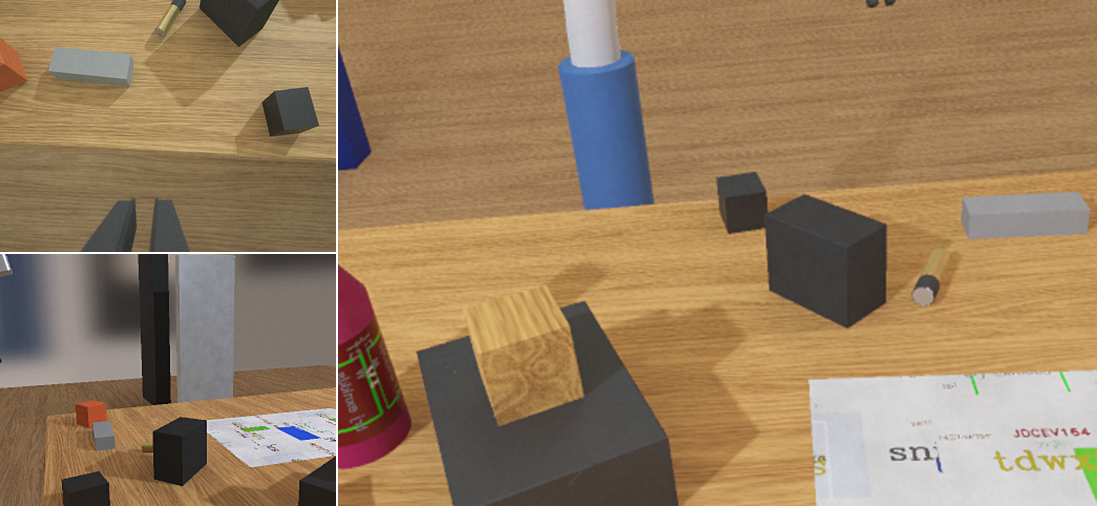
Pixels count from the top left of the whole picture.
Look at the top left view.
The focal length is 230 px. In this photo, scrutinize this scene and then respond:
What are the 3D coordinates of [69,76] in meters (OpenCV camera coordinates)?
(-0.102, -0.052, 0.237)

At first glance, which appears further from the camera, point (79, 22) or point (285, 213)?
point (285, 213)

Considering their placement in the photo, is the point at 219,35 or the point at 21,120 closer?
the point at 21,120

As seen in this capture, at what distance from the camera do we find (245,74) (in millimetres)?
248

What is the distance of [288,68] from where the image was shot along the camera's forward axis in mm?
249

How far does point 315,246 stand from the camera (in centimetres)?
76.8

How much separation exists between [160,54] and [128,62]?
0.042m

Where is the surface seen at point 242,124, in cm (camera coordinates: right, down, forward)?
(7.7, -0.2, 23.5)

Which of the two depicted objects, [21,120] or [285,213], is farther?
[285,213]

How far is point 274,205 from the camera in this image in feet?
2.630

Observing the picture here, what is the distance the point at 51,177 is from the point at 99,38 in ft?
2.403

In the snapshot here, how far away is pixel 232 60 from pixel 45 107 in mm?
209

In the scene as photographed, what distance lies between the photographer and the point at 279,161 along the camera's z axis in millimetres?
838

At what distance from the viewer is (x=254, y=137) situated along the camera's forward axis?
23.1 cm

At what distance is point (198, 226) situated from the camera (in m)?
0.790

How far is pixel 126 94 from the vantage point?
0.245 meters

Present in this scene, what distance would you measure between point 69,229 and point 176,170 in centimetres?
42.7

